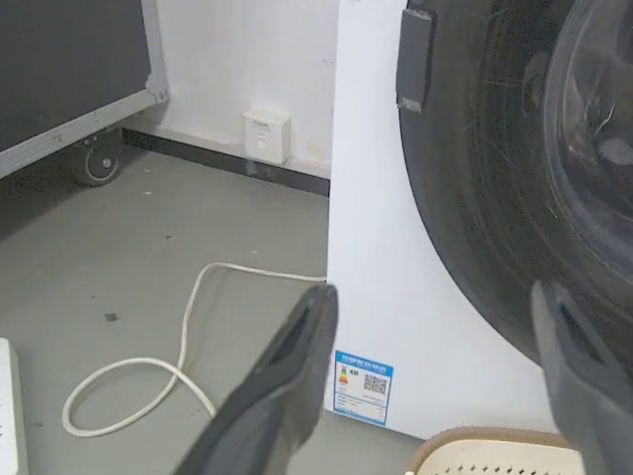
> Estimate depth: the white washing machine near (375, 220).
About 17.3 in
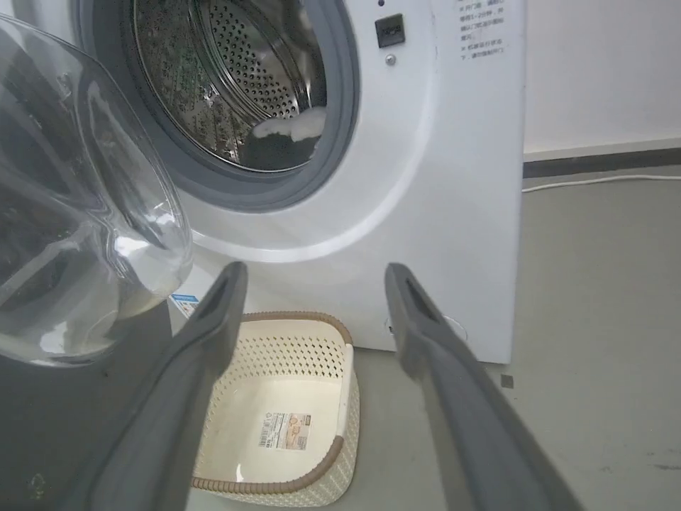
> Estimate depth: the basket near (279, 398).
About 23.5 in
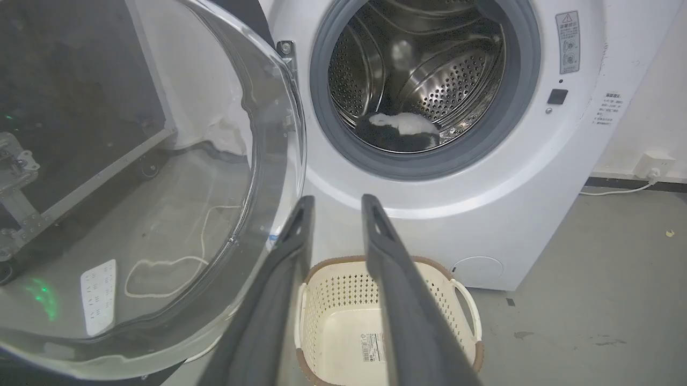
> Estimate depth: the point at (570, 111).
About 15.1 in
